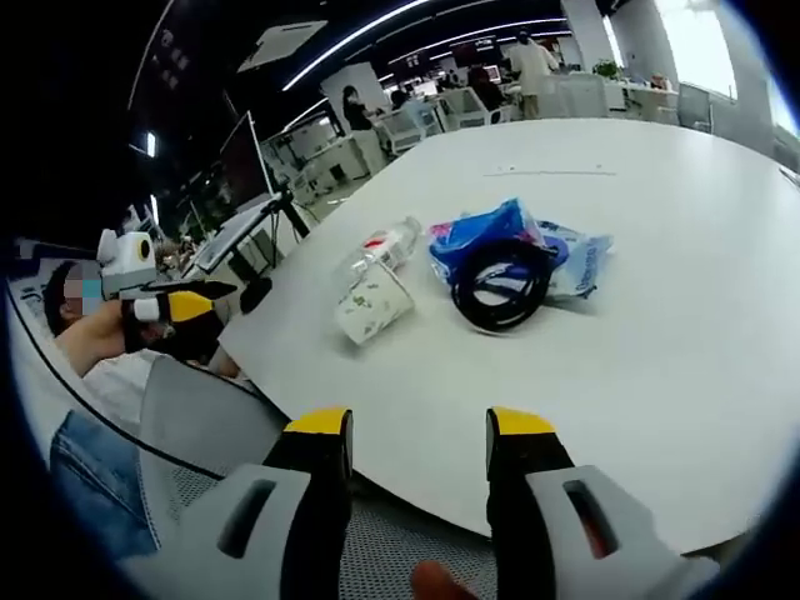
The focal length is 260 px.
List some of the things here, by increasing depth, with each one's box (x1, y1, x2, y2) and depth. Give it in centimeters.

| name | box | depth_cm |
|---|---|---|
| blue plastic package | [429, 199, 612, 299] | 25.1 |
| black cable coil | [451, 239, 551, 332] | 27.6 |
| white paper cup | [335, 261, 414, 345] | 28.2 |
| clear plastic bottle | [334, 216, 422, 300] | 36.4 |
| black monitor | [220, 111, 275, 208] | 57.6 |
| white office chair | [439, 88, 512, 131] | 219.1 |
| white office chair | [378, 110, 425, 155] | 273.0 |
| white office chair | [290, 165, 316, 205] | 423.9 |

